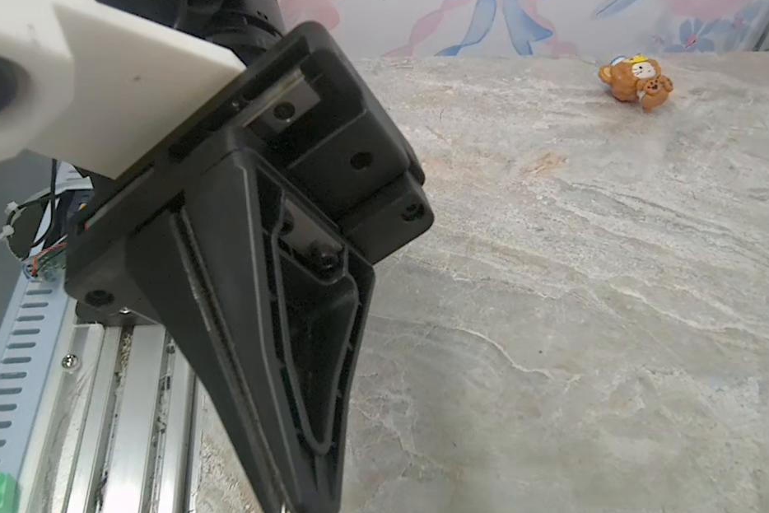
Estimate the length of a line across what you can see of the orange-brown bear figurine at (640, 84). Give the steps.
True size: about 6.4 cm
Endpoints: (618, 57), (657, 106)
Size in the image = sqrt((657 - 618)^2 + (106 - 57)^2) = 63 px
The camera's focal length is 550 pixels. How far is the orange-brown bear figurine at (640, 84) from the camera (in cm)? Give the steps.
Depth = focal length * true size / size in the image = 550 * 6.4 / 63 = 55.9 cm
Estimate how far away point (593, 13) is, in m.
0.715
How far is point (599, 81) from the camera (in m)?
0.640
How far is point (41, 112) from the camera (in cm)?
11.0
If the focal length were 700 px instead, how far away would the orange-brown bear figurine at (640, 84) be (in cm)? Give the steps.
Depth = focal length * true size / size in the image = 700 * 6.4 / 63 = 71.1 cm
